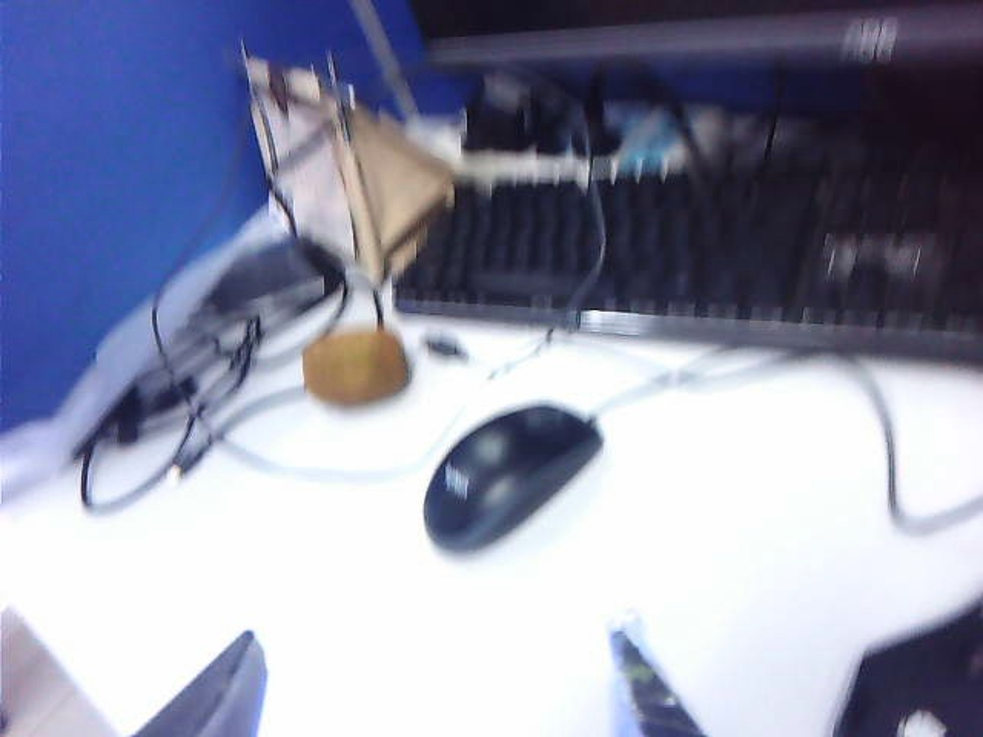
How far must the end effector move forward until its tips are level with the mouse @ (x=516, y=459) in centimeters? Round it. 22 cm
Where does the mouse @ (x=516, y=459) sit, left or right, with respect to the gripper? Right
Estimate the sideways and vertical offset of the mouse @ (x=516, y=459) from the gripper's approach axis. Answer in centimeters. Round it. 1 cm to the right and 15 cm down
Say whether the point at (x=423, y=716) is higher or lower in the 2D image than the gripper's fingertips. Lower
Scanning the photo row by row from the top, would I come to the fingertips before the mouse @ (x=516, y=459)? No
